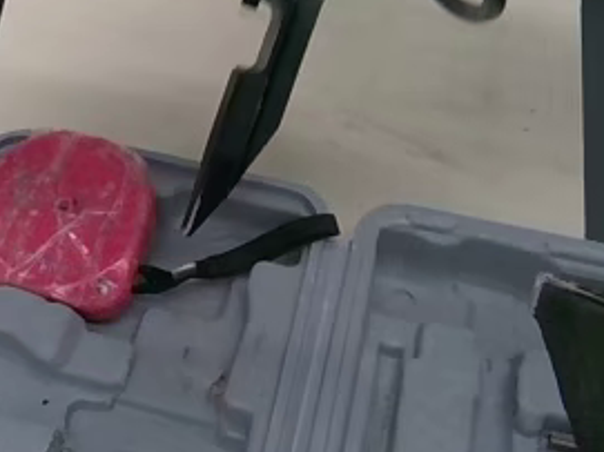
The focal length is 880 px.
<question>Estimate how far from the lens point (337, 148) is. [centimetres]</question>
<answer>Close to 33.1 cm.</answer>
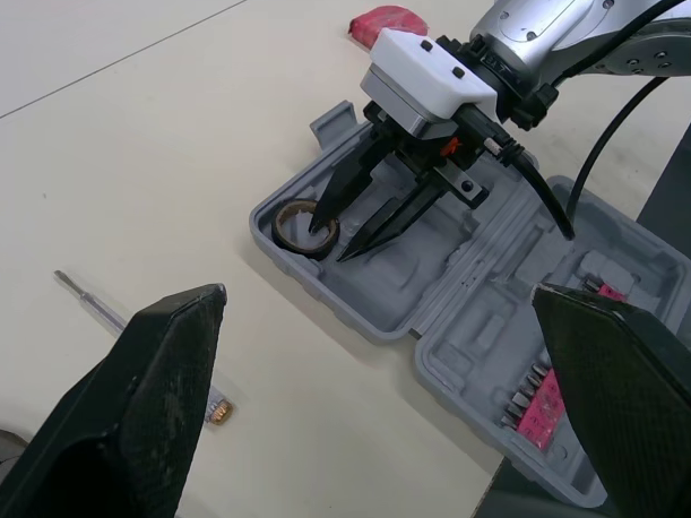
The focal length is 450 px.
<question>Estimate how far from the lens point (318, 269) is. [centimetres]</question>
<answer>Close to 26.8 cm.</answer>
